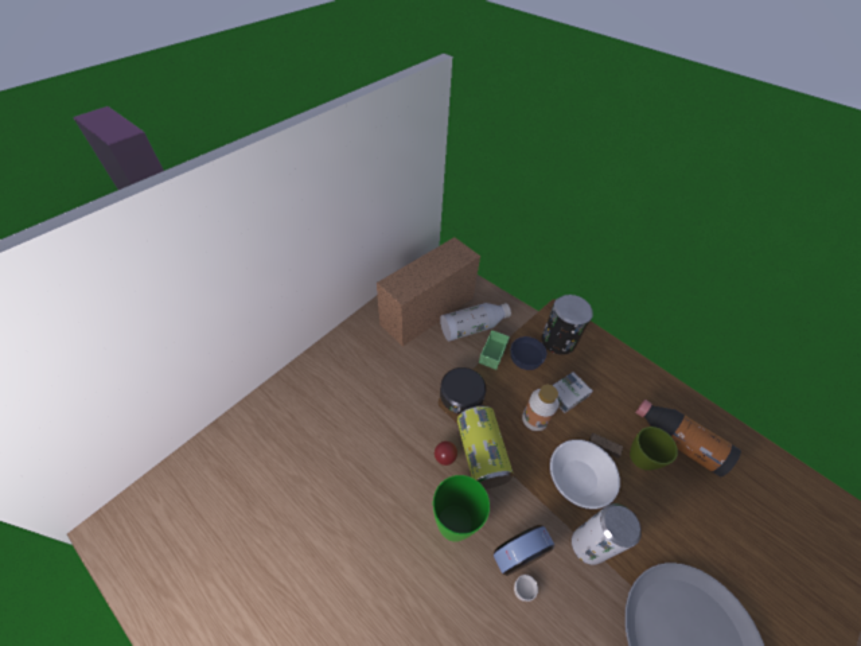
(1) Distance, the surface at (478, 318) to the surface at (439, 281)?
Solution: 4.6 inches
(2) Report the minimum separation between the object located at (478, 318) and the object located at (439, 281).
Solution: 0.4 inches
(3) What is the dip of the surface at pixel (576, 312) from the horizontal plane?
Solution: 0 deg
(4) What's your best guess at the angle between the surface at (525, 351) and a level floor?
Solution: 0 deg
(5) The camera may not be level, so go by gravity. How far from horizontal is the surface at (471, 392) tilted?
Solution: 0 deg
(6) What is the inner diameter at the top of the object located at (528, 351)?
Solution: 2.7 inches
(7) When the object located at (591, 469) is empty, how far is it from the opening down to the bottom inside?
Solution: 1.0 inches
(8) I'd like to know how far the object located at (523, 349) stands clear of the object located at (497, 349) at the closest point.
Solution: 0.4 inches
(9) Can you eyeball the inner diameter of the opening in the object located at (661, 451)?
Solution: 2.4 inches
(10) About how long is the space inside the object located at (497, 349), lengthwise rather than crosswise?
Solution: 2.5 inches
